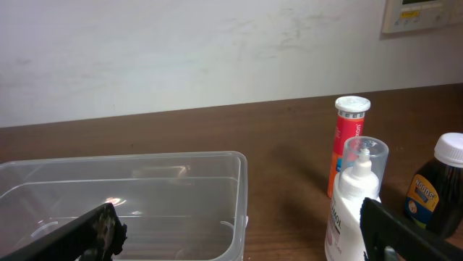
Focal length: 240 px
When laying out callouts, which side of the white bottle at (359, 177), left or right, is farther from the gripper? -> right
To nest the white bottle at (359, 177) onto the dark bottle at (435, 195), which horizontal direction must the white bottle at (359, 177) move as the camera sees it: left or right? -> right
